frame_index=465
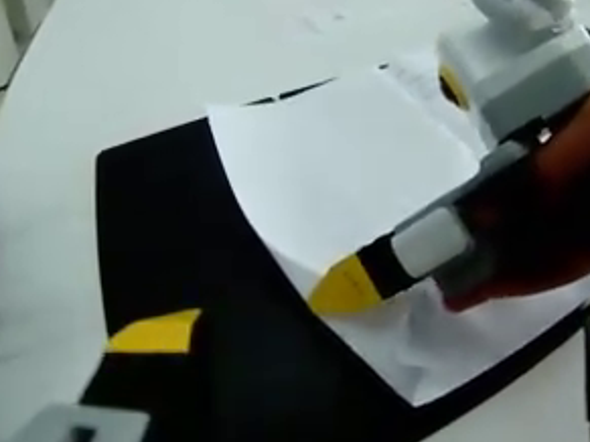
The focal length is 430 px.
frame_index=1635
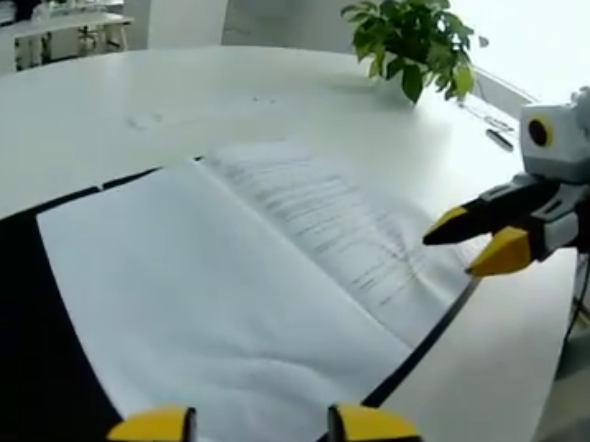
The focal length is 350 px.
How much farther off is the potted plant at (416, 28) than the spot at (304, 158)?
33.4 centimetres
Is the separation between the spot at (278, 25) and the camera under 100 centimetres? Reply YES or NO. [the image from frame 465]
YES
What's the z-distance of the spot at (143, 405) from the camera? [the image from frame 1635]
16.4 centimetres
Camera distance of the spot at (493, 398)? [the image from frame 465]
19.9 centimetres
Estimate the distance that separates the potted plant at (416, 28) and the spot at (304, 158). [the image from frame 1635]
62.8 centimetres
